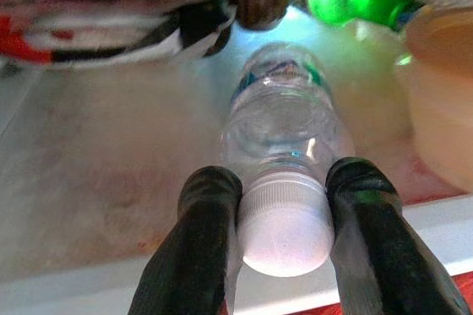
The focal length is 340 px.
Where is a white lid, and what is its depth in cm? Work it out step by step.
Location: (285, 227)
Edge pixels: (285, 171), (285, 276)
Size in pixels = 276 − 171 = 105 px
True size ≈ 2.9 cm
Depth = focal length × true size ÷ size in pixels = 340 × 2.9 ÷ 105 = 9.4 cm
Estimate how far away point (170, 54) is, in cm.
28.1
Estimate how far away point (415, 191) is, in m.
0.167
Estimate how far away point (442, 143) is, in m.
0.150
